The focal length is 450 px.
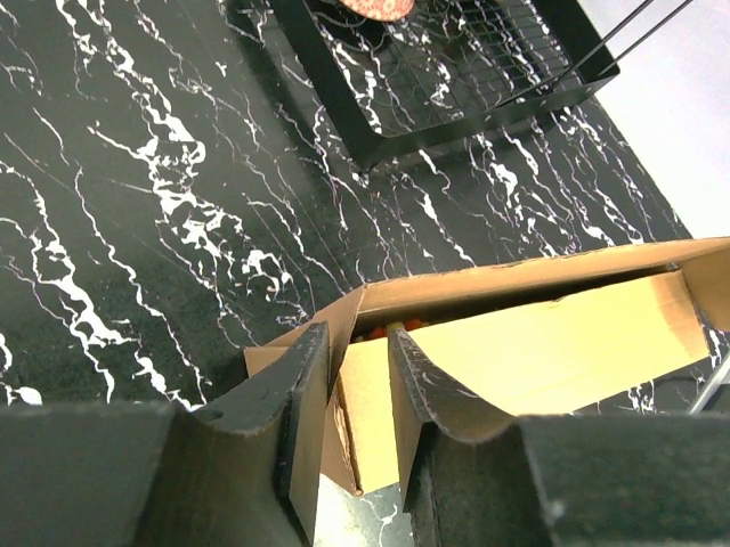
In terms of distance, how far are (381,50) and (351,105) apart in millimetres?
169

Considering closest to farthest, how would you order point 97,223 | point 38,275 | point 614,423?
point 614,423 < point 38,275 < point 97,223

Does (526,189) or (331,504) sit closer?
(331,504)

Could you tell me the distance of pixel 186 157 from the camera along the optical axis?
38.3cm

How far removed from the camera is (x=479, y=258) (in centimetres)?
47.1

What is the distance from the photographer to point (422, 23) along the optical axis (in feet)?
1.82

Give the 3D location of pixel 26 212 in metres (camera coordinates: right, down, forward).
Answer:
(-0.250, -0.048, 0.323)

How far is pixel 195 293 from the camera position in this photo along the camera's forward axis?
1.152ft

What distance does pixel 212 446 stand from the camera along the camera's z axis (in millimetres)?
45

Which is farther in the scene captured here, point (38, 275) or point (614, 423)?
point (38, 275)

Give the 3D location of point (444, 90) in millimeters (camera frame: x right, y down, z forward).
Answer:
(93, -225, 533)

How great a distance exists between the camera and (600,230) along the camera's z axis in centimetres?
56.3

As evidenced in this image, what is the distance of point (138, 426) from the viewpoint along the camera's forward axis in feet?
0.12

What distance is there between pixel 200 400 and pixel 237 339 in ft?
0.17

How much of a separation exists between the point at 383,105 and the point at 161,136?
233 mm

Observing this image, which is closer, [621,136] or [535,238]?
[535,238]

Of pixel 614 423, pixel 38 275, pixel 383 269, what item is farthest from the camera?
pixel 383 269

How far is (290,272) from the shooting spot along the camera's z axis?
38.7 centimetres

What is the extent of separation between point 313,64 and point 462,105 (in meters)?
0.20

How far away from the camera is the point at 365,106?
47.8 centimetres

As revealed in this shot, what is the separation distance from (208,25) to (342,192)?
0.694 ft

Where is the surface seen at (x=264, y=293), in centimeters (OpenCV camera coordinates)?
(-8.6, 1.3, 37.2)

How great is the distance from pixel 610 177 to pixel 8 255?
2.196 ft
